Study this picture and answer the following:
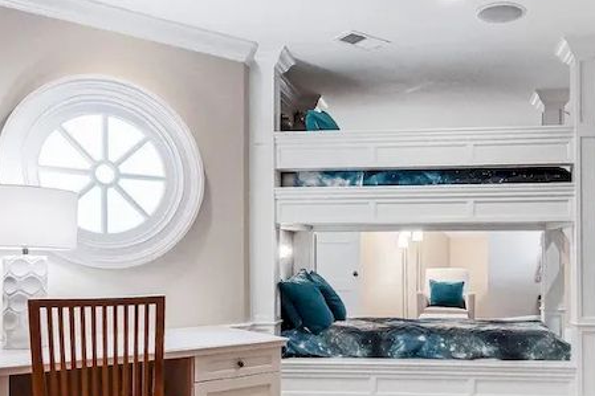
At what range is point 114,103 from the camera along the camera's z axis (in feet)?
11.8

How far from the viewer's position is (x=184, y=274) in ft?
12.3

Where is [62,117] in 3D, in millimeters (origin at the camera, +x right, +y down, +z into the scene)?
(-1157, -409, 3486)

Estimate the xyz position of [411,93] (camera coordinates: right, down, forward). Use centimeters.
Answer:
(92, -83, 498)

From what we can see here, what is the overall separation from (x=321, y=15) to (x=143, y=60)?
3.31 feet

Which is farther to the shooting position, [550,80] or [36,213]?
[550,80]

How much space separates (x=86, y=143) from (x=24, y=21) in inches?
25.5

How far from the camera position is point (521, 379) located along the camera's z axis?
3.58 m

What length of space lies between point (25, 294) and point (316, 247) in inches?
88.7

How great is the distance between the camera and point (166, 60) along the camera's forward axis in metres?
3.77

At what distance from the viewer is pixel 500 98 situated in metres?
5.07

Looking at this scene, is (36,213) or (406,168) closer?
(36,213)

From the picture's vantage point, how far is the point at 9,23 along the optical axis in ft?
11.0

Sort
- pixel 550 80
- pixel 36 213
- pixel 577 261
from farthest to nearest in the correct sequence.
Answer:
1. pixel 550 80
2. pixel 577 261
3. pixel 36 213

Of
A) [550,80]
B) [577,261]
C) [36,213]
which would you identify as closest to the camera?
[36,213]

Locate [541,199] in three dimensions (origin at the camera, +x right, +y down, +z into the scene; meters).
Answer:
(1.46, 0.01, 3.64)

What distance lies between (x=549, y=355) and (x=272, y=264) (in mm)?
1749

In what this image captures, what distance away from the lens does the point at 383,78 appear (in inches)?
181

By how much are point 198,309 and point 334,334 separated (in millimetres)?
824

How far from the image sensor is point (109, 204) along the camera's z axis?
3.61 metres

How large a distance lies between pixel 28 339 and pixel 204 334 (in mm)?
780

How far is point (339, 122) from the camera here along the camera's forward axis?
5990mm

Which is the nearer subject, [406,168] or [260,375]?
[260,375]
